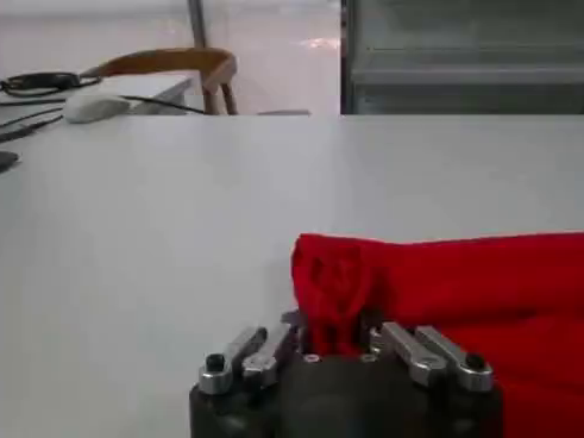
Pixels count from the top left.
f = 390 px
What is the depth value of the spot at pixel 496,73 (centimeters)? 121.7 cm
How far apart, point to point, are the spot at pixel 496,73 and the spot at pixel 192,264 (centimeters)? 127.9 cm
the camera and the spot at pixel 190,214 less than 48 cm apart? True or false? true
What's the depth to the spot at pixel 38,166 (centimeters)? 48.2 cm
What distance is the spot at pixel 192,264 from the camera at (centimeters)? 28.6 cm
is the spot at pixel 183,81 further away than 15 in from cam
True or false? true
